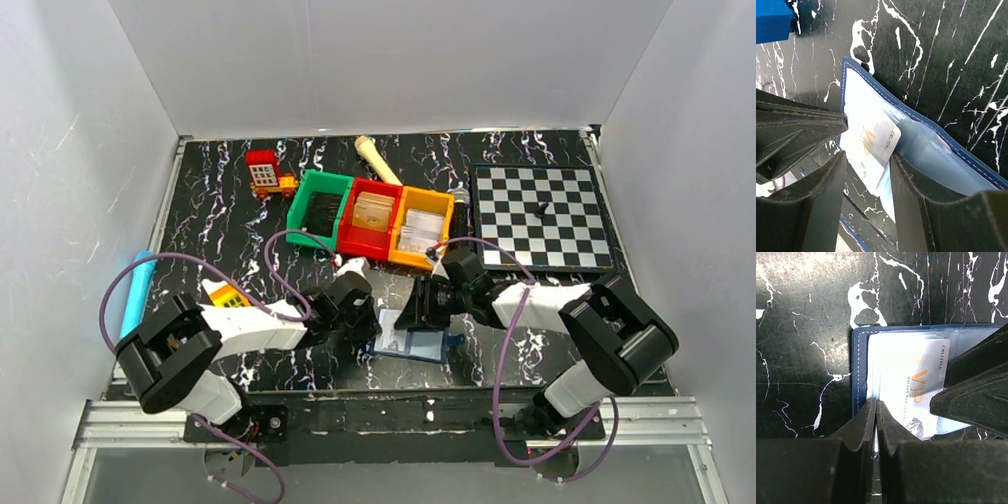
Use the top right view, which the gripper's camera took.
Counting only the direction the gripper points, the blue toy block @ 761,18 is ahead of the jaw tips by 4 inches.
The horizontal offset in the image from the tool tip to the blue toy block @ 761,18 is 3 inches to the left.
